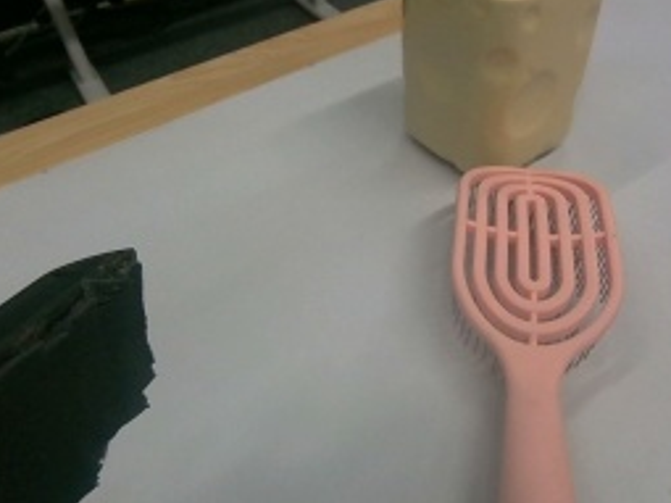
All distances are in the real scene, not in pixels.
Measured point to point, point (635, 359) and point (185, 343) are 20.4 cm apart.
Point (540, 217) sits 26.1 cm from the camera.
Point (540, 217) lies at a distance from the brush handle at (538, 477) of about 12.2 cm.
Looking through the camera, point (656, 420) is about 22.3 cm away.
The distance between the lens and the brush handle at (538, 477) is 18.5 cm.
